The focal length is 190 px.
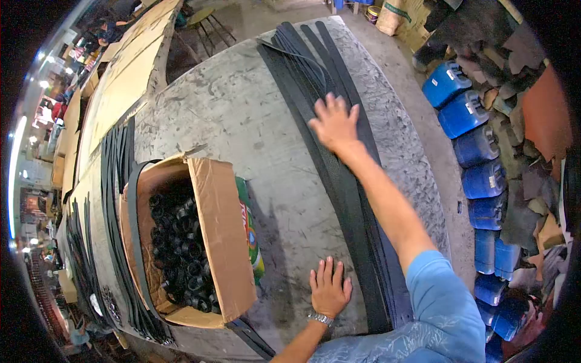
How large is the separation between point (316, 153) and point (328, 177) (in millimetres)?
71

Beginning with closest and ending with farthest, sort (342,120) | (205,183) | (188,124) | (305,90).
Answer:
1. (205,183)
2. (342,120)
3. (305,90)
4. (188,124)

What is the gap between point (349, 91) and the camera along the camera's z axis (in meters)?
0.473

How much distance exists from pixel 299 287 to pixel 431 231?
1.359 feet

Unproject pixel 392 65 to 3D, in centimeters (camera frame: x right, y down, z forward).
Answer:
(78.3, -99.6, 107.6)

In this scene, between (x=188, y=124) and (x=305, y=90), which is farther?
(x=188, y=124)

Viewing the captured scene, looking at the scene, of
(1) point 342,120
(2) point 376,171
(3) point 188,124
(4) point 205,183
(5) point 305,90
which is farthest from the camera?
(3) point 188,124

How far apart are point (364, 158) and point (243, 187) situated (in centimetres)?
32.5

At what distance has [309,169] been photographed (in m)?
0.484

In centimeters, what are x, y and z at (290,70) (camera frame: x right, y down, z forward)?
(-1.1, -38.5, 50.9)

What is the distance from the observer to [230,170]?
13.17 inches

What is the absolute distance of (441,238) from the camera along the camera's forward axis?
1.357 ft

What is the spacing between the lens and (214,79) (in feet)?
1.844

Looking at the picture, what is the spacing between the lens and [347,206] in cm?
45.2

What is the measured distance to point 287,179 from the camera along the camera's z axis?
19.23 inches

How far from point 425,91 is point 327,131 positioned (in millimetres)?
1325

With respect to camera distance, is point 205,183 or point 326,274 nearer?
point 205,183

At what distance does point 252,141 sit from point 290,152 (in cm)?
12.3

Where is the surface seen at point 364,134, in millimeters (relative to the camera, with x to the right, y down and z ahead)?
(193, -155, 472)

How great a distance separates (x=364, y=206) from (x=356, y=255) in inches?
5.19

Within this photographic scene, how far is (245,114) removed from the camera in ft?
1.738

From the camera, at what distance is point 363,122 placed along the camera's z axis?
47.2cm
